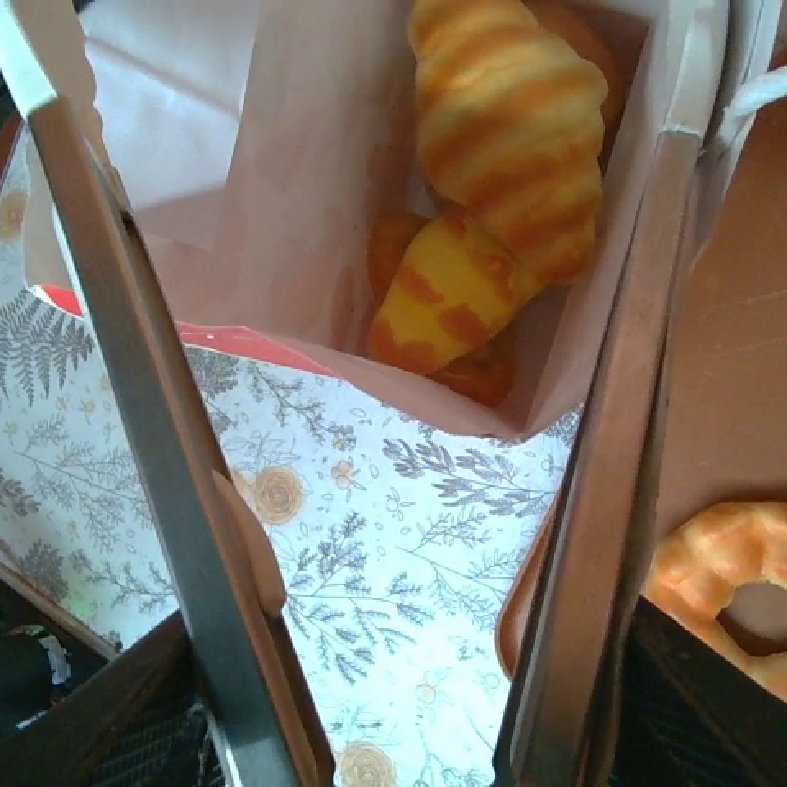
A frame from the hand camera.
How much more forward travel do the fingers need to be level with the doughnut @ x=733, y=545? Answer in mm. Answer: Approx. 163 millimeters
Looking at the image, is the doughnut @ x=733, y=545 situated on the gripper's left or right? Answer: Right
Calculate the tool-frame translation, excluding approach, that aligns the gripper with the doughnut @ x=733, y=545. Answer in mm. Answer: 154 millimeters right, 122 millimeters down
